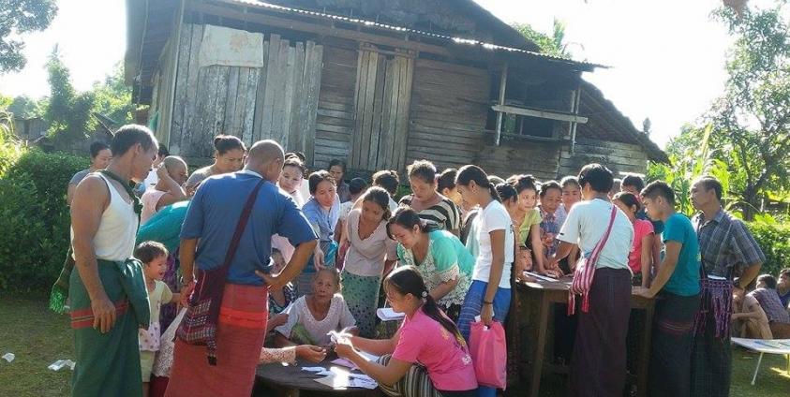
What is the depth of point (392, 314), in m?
5.199
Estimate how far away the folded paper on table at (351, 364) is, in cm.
506.1
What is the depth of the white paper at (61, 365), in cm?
574.6
